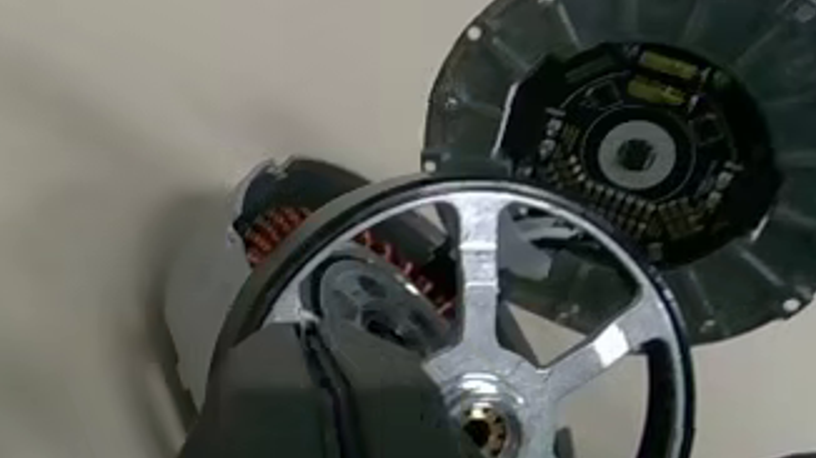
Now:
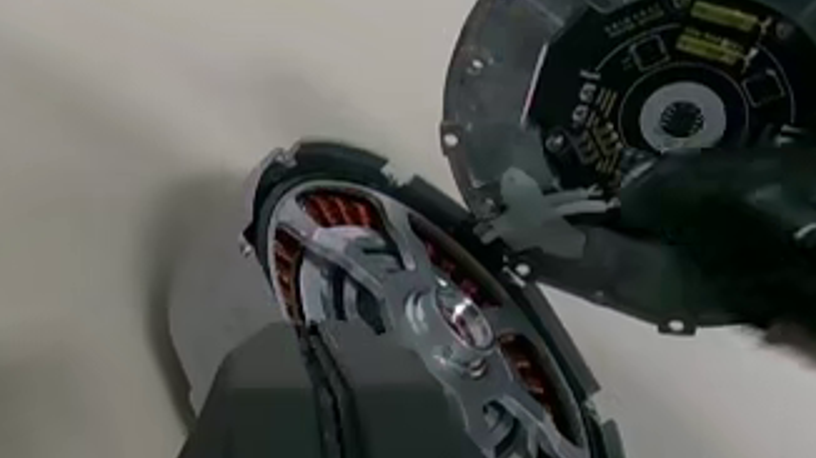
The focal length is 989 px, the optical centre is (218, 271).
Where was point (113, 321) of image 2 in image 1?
[119, 300]
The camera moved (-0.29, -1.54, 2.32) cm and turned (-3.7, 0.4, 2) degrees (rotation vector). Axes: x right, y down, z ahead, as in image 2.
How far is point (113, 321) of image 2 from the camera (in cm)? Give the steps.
In image 1: (119, 300)
Lens distortion: small
With the camera's turn undone = (119, 300) rotated by (3.7, -0.4, -2) degrees = (112, 240)
Disparity in y = 240 - 321 = -81 px
Pixels from centre = 240 - 271 = -31 px
Depth = (focal length · move down - pixels from centre · move ahead) / disparity = (989 · (-1.54) - (-31) · 2.32) / (-81) = (-1523.06 - (-71.92)) / (-81) = -1451.14 / (-81) = 17.9 cm
